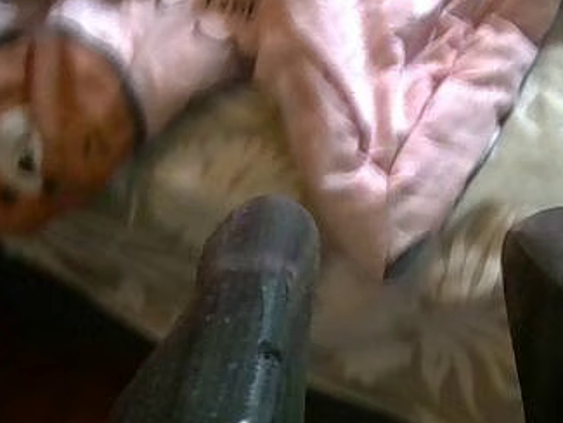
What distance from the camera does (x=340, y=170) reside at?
0.423 meters

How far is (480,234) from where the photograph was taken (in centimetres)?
43.2

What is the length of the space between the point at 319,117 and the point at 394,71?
0.225ft

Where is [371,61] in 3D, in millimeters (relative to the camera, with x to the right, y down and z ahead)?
(60, -98, 454)

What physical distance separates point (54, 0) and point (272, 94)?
0.593ft

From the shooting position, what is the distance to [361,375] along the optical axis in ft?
1.818

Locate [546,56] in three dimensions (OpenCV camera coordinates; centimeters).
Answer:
(19.4, -11.3, 49.1)

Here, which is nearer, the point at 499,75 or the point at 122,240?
the point at 499,75

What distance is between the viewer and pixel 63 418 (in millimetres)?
849

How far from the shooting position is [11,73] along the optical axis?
49.4 cm

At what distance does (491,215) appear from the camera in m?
0.432

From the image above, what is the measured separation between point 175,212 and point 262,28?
144mm

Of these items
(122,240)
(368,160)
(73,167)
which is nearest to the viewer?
(368,160)

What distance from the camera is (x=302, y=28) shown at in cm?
43.2

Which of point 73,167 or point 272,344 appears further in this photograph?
point 73,167

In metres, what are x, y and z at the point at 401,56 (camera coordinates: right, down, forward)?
(0.081, -0.104, 0.461)

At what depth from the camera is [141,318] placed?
638mm

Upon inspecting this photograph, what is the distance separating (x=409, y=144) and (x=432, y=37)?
0.300 ft

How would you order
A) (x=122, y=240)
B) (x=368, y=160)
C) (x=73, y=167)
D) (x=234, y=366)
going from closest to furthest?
(x=234, y=366), (x=368, y=160), (x=73, y=167), (x=122, y=240)

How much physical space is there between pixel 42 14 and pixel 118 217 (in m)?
0.153

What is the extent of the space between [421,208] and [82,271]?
1.128 feet

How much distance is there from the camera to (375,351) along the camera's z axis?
521mm
